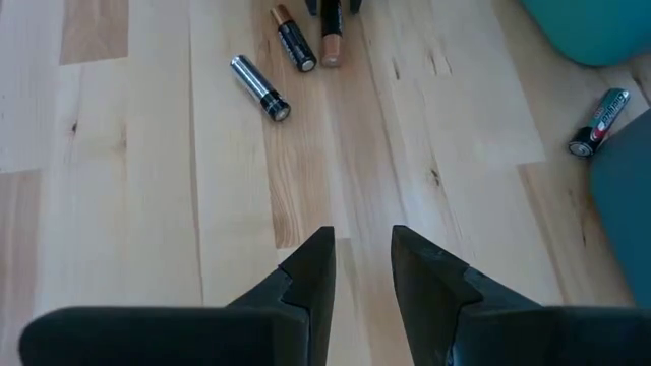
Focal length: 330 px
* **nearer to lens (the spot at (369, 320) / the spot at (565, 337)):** The spot at (565, 337)
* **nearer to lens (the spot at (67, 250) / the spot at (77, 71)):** The spot at (67, 250)
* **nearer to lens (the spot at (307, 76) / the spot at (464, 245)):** The spot at (464, 245)
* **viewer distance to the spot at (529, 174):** 20.3 centimeters
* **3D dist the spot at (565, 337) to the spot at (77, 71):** 28.9 centimeters
